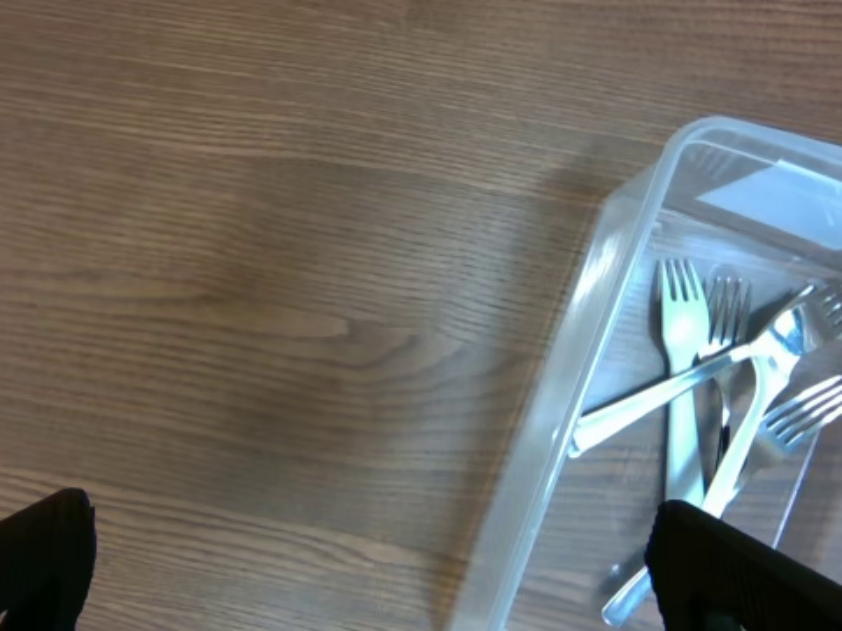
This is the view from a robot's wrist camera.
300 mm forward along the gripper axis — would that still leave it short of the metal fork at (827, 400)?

no

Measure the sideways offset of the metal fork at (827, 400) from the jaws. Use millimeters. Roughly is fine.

Estimate: 259 mm right.

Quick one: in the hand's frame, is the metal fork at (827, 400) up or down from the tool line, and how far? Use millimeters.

Move 113 mm down.

